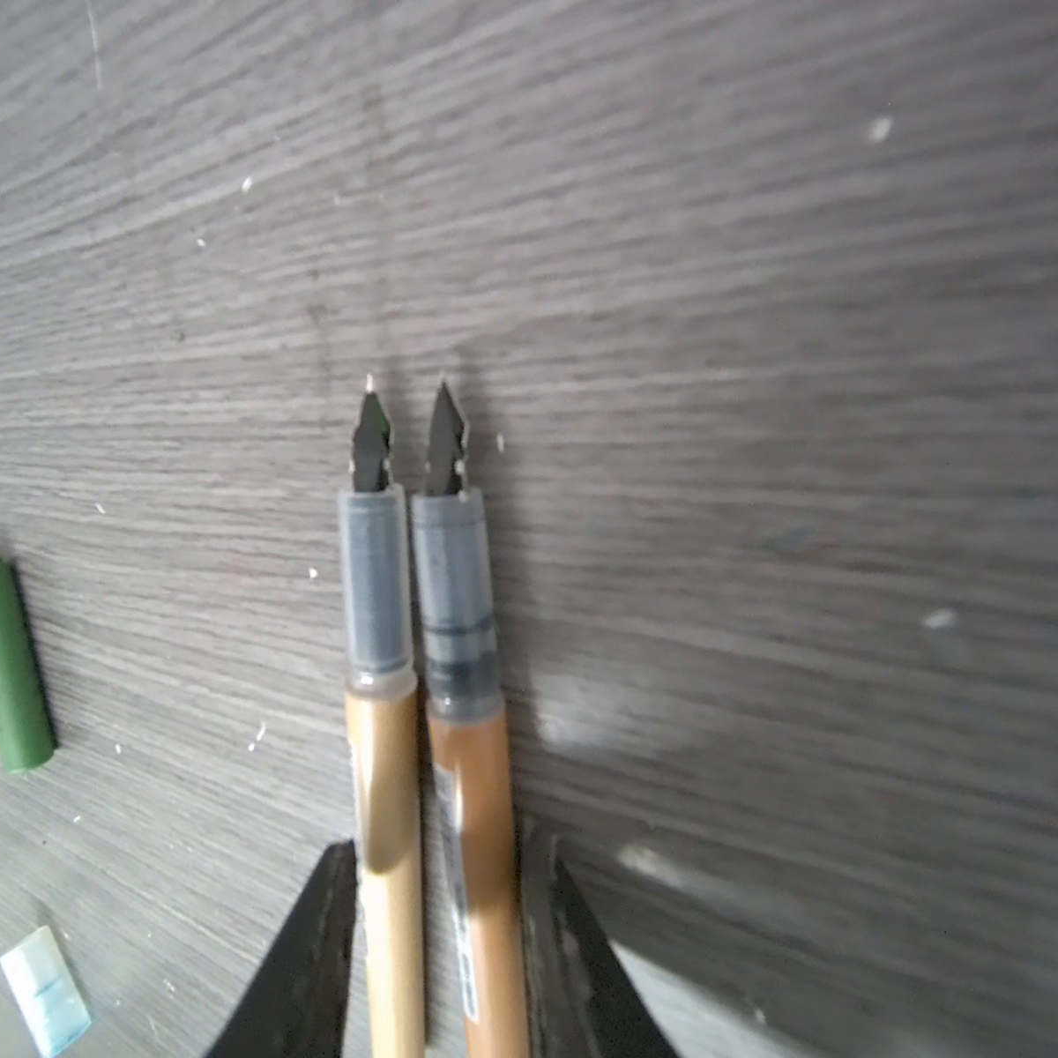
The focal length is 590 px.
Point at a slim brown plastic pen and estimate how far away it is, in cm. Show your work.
Location: (453, 563)
Opposite edges: (429, 726), (504, 719)
Apparent size = √((504 − 429)² + (726 − 719)²) = 75 px
Physical size ≈ 1.1 cm
Distance = focal length × physical size ÷ apparent size = 590 × 1.1 ÷ 75 = 8.7 cm
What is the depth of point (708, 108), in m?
0.064
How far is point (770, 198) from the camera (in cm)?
6.3
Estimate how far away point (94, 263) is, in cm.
12.2
